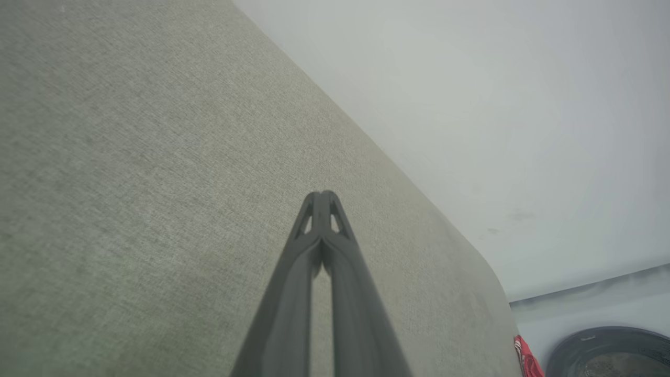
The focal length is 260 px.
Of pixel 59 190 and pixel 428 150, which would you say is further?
pixel 428 150

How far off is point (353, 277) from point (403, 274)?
0.26 metres

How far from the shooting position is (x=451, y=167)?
718mm

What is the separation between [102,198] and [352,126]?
0.35 metres

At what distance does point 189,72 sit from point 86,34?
0.07 metres

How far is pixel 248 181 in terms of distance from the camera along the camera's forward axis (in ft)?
0.69

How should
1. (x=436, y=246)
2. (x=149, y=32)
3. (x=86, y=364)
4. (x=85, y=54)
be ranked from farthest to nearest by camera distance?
(x=436, y=246) > (x=149, y=32) > (x=85, y=54) > (x=86, y=364)

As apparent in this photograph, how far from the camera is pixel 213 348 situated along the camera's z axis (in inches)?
5.60

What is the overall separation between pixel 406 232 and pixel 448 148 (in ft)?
1.35

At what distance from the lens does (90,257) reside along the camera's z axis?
12.1 centimetres

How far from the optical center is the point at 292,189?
0.24 m

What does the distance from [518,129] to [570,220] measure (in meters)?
0.42

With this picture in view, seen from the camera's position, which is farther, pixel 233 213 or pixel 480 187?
pixel 480 187

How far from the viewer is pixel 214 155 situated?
0.20 meters

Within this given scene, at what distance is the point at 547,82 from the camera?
556 millimetres

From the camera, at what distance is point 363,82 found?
0.60 metres

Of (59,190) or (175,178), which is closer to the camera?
(59,190)

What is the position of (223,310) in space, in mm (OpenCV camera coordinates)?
(-67, 80, 153)

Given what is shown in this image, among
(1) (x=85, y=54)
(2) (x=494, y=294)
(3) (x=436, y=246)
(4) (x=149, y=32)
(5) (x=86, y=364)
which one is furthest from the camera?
(2) (x=494, y=294)

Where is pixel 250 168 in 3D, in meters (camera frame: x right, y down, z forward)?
(-0.070, -0.008, 0.217)

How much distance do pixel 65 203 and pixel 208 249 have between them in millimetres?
75

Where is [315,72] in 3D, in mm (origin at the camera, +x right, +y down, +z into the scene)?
(-41, -248, 601)

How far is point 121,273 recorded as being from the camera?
12.7cm
